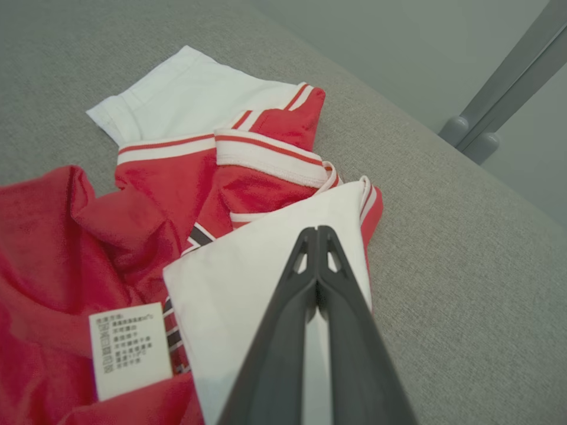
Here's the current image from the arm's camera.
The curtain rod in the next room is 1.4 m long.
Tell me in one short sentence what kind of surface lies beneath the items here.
They are on a grey, textured surface that looks like fabric.
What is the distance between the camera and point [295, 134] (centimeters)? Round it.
19 cm.
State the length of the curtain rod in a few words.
1.4 m
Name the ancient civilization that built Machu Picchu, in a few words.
The Inca
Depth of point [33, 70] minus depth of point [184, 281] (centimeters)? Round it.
8 cm.
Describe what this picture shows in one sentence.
A dark gripper points toward a crumpled red and white garment with striped trim and a white printed label.
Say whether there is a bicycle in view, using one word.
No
